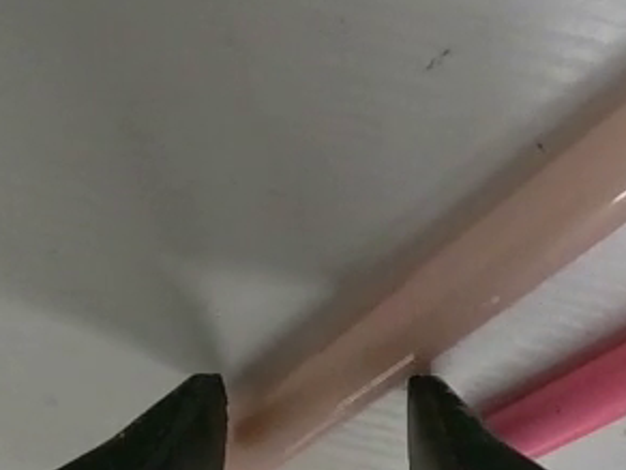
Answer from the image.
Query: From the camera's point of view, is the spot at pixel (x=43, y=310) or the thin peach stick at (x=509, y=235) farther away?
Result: the spot at pixel (x=43, y=310)
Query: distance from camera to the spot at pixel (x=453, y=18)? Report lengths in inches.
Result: approx. 4.2 inches
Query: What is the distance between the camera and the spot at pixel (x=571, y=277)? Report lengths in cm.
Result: approx. 12.8 centimetres
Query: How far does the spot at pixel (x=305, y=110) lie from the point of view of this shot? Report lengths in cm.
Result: approx. 11.6 centimetres
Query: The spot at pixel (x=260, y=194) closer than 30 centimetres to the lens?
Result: yes
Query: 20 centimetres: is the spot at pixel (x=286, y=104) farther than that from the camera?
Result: no
